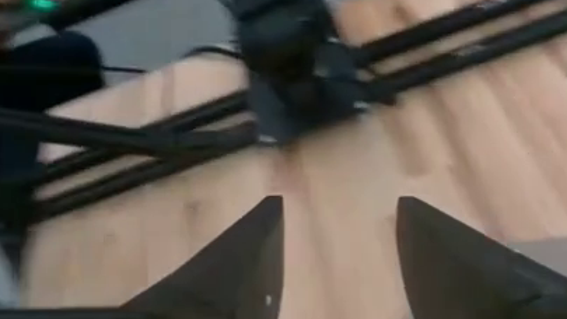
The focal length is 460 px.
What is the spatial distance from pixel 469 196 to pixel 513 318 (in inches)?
14.73

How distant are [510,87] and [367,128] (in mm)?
151

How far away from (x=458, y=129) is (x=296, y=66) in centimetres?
17.3

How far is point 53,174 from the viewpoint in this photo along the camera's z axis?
560 mm

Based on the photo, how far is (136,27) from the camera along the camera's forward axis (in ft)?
6.66

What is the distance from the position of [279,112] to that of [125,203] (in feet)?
0.67

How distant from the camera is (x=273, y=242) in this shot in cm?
8.3

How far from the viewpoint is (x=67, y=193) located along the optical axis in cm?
54.4

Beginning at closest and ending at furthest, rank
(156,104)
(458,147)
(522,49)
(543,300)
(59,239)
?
(543,300) → (458,147) → (522,49) → (59,239) → (156,104)

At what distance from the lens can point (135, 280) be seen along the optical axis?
469 mm

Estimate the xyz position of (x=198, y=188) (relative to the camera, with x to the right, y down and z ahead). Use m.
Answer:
(-0.093, 0.031, 0.507)

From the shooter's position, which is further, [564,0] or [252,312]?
[564,0]

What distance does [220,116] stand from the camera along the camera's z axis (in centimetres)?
53.1

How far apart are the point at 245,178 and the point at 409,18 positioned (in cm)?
27.5

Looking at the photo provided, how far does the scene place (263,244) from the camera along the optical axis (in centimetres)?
7.8

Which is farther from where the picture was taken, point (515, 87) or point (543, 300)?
point (515, 87)

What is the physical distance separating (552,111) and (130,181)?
45.2cm

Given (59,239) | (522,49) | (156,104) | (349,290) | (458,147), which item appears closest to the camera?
(349,290)

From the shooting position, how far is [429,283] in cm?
8.7

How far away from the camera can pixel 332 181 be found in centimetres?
45.9

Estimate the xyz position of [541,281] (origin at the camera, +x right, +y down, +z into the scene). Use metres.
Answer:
(0.037, 0.018, 0.065)

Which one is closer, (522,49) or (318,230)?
(318,230)

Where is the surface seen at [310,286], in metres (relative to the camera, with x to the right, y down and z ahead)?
(0.024, 0.113, 0.410)
